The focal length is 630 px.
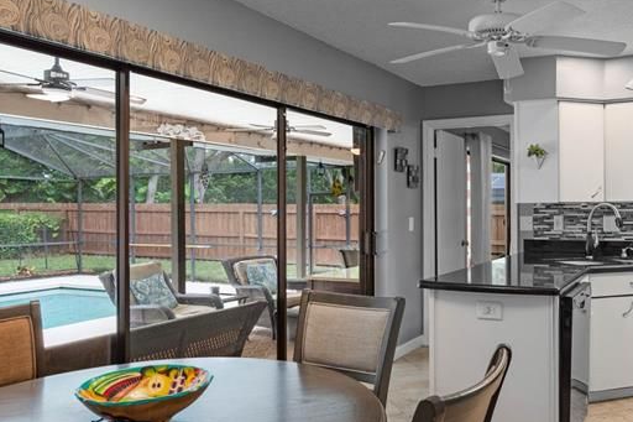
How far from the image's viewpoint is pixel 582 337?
3229mm

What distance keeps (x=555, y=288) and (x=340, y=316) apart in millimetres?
1120

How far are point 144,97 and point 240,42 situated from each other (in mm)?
714

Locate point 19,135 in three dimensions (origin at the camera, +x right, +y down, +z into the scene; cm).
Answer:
(-121, -31, 280)

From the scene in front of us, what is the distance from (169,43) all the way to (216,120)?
723 millimetres

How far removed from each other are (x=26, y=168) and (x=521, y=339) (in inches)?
91.9

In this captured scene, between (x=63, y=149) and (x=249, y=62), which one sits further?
(x=249, y=62)

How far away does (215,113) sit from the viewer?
3.78 m

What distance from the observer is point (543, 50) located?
3.06 metres

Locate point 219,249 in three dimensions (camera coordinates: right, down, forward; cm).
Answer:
(-56, 23, 383)

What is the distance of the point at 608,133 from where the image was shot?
4629 millimetres

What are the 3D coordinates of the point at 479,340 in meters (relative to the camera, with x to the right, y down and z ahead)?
(0.82, 0.65, 3.05)

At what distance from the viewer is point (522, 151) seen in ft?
15.4

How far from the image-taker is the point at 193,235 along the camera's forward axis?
11.8ft

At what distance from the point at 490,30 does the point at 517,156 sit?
203 centimetres

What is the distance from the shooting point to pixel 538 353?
9.44 feet

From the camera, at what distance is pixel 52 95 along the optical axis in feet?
9.45

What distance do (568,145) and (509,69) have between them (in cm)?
146

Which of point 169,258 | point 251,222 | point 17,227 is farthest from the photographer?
point 251,222

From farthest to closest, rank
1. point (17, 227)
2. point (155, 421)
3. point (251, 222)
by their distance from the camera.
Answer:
1. point (251, 222)
2. point (17, 227)
3. point (155, 421)

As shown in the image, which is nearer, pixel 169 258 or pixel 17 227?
pixel 17 227

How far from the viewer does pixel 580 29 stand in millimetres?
3898

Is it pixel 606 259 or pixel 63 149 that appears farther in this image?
pixel 606 259
